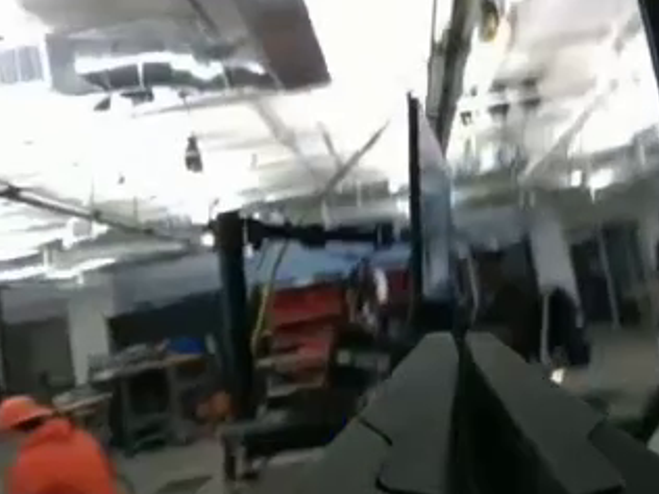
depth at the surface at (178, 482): 15.9 ft
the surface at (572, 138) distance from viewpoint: 15.9 ft
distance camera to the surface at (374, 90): 15.5 ft
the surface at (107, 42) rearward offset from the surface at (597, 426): 13.6 ft
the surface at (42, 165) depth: 17.7 ft
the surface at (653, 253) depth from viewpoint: 15.3 ft
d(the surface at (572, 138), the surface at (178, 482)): 12.3 ft
